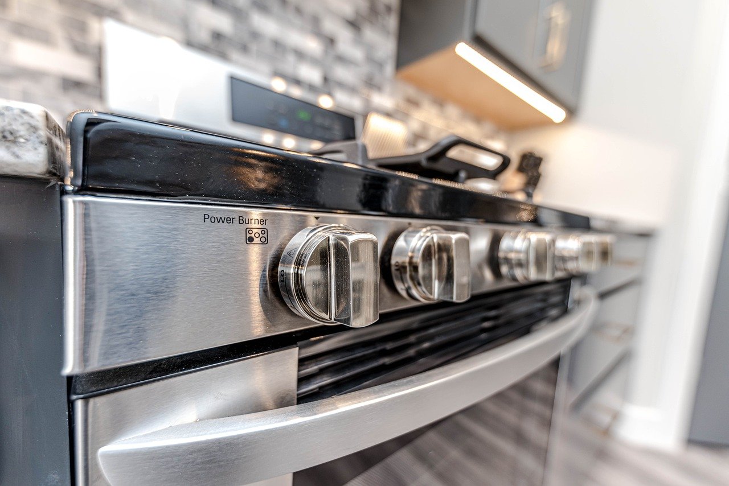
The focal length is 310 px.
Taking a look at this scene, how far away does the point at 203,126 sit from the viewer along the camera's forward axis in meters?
0.62

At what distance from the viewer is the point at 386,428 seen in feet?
0.77

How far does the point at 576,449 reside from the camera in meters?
0.74

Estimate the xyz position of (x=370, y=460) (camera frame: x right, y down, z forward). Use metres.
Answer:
(0.01, 0.20, 0.28)

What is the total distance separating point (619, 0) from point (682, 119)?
57 cm

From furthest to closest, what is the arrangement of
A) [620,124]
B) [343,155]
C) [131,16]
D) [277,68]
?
[620,124] > [277,68] > [131,16] > [343,155]

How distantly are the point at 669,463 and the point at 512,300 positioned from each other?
1311 mm

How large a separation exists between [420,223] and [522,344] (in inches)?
8.6

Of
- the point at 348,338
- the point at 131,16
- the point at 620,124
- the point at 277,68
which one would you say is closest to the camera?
the point at 348,338

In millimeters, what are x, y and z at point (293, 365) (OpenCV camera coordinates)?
(-49, 85, 214)

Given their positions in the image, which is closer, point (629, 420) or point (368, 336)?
point (368, 336)

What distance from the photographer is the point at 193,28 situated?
63 cm

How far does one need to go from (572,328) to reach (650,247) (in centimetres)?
101

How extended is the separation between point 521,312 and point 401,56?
2.93 feet

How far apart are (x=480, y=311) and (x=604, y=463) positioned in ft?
3.90

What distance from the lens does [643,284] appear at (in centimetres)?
117

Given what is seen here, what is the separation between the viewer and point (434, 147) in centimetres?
44

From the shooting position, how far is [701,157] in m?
1.10

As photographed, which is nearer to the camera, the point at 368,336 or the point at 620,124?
the point at 368,336

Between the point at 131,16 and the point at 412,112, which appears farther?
the point at 412,112

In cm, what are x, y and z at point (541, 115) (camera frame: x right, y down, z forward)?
(78, -56, 135)

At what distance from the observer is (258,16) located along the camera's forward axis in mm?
713

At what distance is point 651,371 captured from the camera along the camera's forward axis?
3.89 ft
